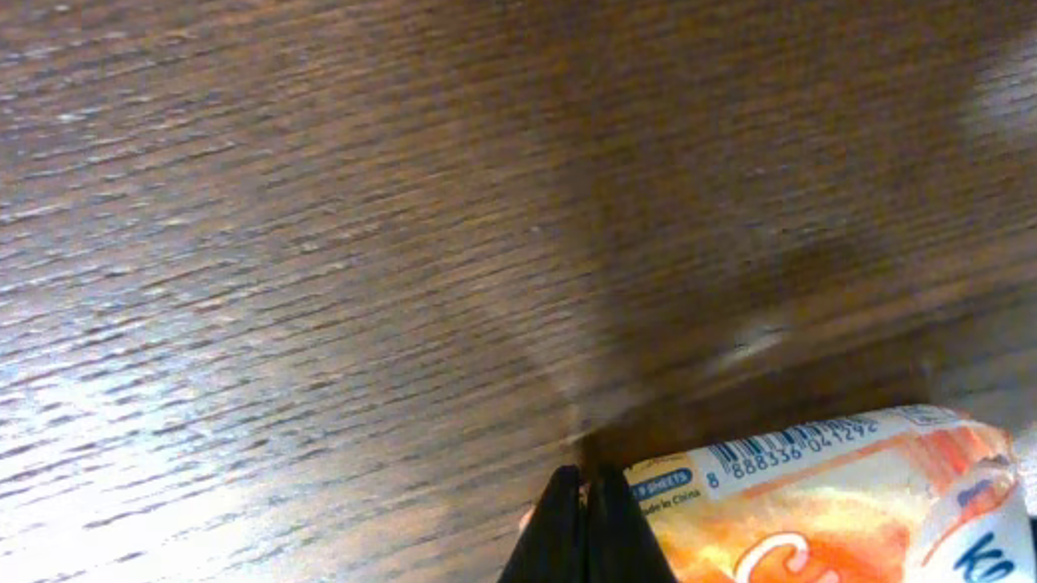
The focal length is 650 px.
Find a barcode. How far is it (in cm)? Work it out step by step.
Position in the image: (747, 456)
Edges: (720, 462), (877, 426)
Size in the image = sqrt((877 - 720)**2 + (462 - 426)**2) = 161 px
Real size ~ 2.6 cm
Depth = focal length * real size / size in the image = 650 * 2.6 / 161 = 10.5 cm
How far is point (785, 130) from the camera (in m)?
0.084
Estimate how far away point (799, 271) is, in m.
0.095
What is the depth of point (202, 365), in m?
0.081
